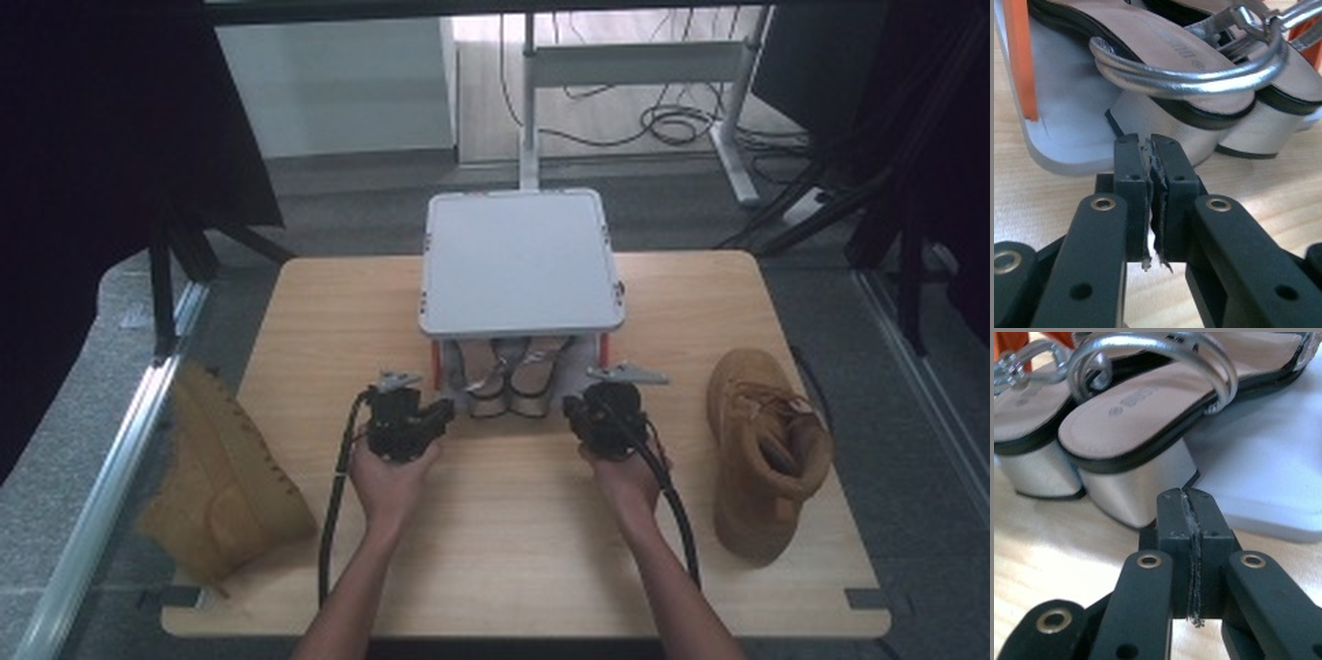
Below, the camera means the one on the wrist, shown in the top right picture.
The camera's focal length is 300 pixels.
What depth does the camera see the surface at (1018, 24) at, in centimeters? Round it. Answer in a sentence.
That's 13 cm.

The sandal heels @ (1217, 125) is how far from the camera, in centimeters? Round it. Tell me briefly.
Maybe 13 cm.

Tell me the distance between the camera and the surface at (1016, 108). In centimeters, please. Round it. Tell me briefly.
About 16 cm from the camera.

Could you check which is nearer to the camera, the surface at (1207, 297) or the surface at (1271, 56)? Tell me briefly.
Closer: the surface at (1207, 297)

